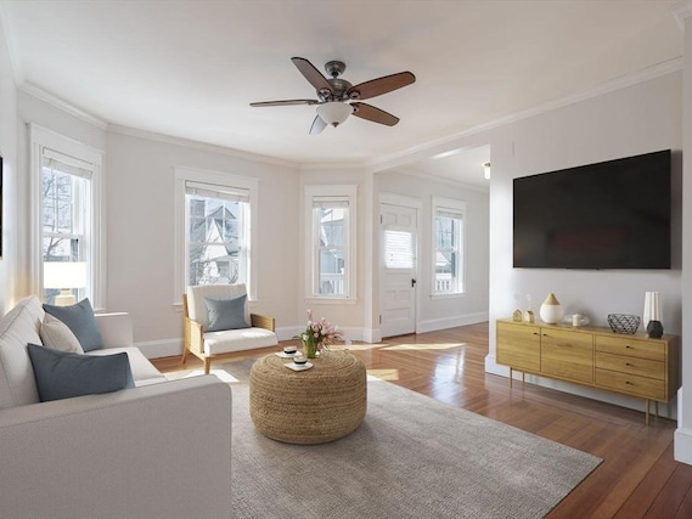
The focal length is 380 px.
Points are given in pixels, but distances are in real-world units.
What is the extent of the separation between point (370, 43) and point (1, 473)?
2845 mm

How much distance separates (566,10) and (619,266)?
6.46 ft

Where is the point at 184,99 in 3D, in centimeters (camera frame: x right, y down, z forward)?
(-150, -149, 350)

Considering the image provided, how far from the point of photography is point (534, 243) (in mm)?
3726

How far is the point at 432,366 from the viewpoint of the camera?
4.34 m

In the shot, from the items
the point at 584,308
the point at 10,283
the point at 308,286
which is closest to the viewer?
the point at 10,283

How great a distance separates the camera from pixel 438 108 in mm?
3757

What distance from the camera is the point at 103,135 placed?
13.5ft

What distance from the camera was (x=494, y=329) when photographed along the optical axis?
4054 mm

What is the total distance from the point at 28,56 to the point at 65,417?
9.56 feet

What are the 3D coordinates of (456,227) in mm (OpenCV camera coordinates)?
(2027, -584, 7137)

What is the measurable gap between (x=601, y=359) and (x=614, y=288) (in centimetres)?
64

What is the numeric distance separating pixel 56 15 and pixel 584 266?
14.0 feet

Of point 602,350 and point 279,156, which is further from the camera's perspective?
point 279,156

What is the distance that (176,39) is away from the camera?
2544mm

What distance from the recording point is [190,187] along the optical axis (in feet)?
15.6

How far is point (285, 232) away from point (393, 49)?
340 cm

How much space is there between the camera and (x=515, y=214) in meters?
3.89

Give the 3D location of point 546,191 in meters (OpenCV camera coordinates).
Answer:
(1.86, -0.64, 3.64)

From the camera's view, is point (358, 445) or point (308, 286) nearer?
point (358, 445)

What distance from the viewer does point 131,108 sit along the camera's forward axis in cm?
372

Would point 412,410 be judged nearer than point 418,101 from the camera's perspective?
Yes

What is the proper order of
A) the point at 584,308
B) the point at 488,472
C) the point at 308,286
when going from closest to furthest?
1. the point at 488,472
2. the point at 584,308
3. the point at 308,286
